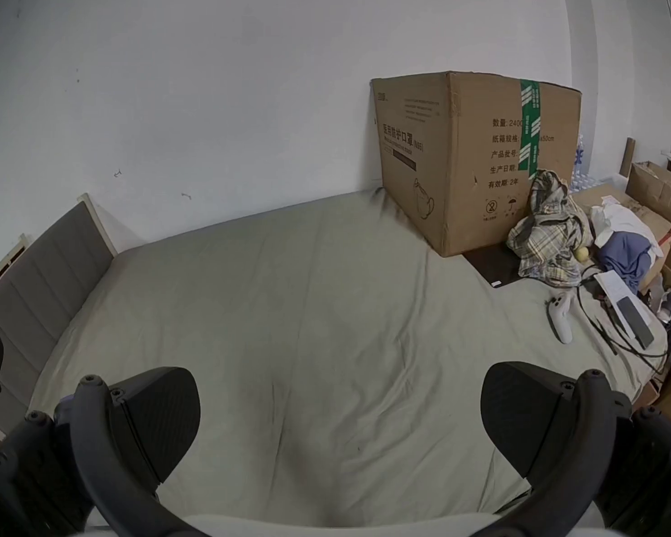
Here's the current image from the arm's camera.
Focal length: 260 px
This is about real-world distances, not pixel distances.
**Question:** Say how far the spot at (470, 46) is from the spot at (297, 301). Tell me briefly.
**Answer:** Roughly 132.3 centimeters.

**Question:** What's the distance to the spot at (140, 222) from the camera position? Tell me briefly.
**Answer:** I'd say 107.6 centimeters.

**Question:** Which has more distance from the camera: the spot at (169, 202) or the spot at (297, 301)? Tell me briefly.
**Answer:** The spot at (169, 202) is farther.

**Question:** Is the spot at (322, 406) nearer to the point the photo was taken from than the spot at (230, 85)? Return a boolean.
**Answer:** True

